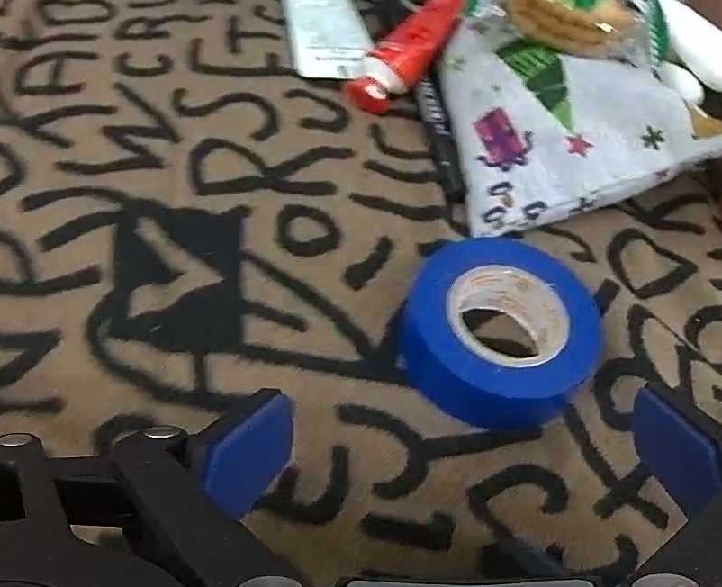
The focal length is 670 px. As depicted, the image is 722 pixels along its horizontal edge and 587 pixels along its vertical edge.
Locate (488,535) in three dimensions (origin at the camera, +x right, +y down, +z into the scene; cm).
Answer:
(3.0, 6.1, 15.9)

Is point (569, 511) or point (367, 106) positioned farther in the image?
point (367, 106)

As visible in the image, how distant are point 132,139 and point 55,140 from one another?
0.030 meters

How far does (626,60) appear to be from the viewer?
22.4 centimetres

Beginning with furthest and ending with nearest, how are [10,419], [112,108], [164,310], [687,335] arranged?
[112,108] → [687,335] → [164,310] → [10,419]

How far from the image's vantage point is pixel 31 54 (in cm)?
25.0

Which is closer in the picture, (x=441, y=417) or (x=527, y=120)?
(x=441, y=417)

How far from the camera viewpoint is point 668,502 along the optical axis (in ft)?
0.558

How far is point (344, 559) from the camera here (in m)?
0.152

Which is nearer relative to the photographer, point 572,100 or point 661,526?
point 661,526

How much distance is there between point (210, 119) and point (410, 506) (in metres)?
0.159

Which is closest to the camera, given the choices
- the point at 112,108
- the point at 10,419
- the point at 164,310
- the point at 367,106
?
the point at 10,419

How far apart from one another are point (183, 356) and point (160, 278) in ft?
0.091

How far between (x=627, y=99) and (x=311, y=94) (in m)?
0.124

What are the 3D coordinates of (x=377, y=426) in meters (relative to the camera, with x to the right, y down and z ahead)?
(0.004, 0.036, 0.179)

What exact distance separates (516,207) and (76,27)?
0.208 meters

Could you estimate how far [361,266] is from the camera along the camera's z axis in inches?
8.34

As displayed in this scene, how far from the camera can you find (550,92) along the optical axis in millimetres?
226

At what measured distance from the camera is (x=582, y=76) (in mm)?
224

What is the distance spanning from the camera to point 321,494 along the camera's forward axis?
0.163 m

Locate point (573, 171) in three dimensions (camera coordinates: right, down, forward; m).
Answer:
(0.073, -0.042, 0.223)

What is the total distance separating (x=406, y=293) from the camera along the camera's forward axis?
0.683 feet

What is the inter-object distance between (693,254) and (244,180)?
17.1 centimetres
